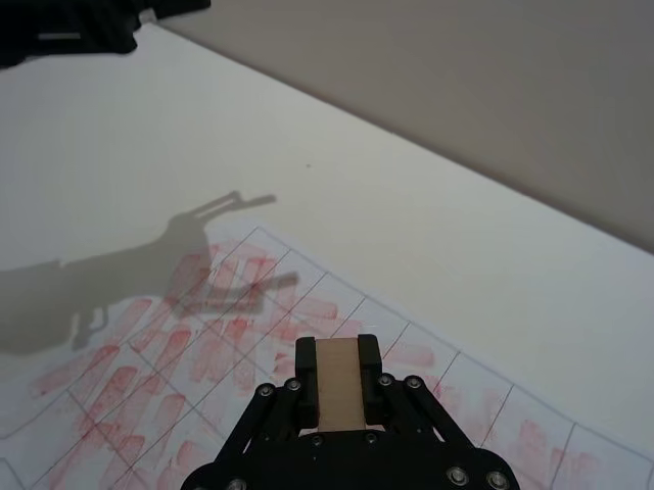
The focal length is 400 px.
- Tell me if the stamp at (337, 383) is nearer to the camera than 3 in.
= no
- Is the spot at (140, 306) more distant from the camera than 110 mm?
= yes
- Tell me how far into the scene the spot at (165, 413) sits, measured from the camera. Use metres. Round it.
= 0.22
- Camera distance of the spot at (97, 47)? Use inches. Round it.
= 5
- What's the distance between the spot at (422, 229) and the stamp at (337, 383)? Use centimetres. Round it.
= 17
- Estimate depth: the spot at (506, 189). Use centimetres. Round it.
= 31
